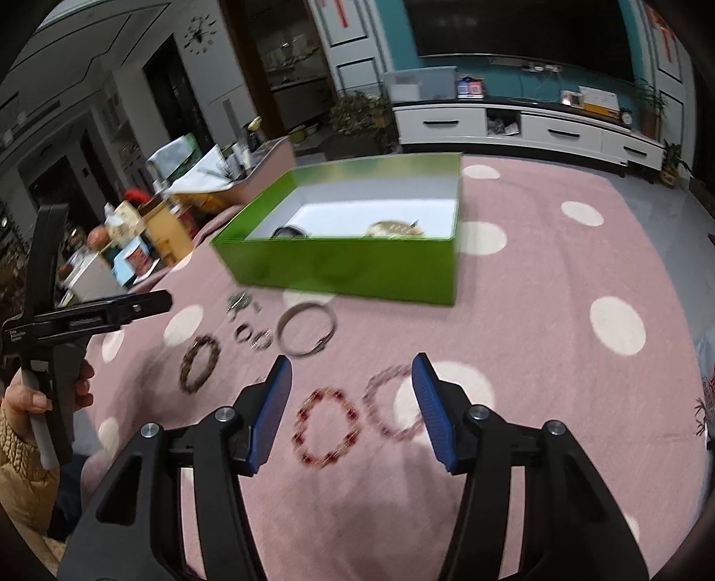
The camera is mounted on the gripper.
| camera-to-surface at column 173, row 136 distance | 2797 mm |
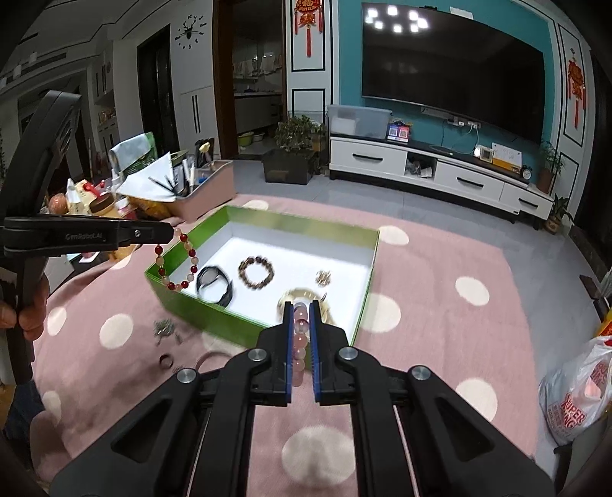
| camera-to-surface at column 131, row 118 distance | 2504 mm |
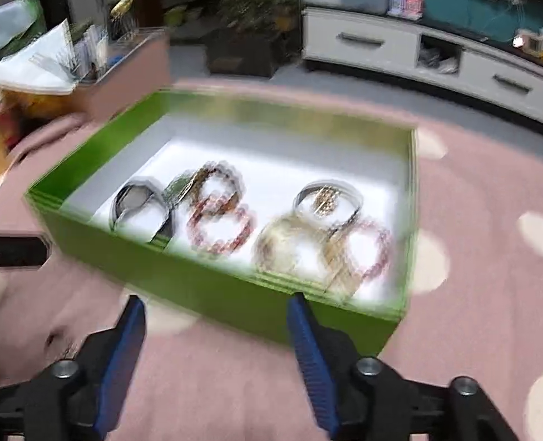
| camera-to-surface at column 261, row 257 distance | 248 mm |
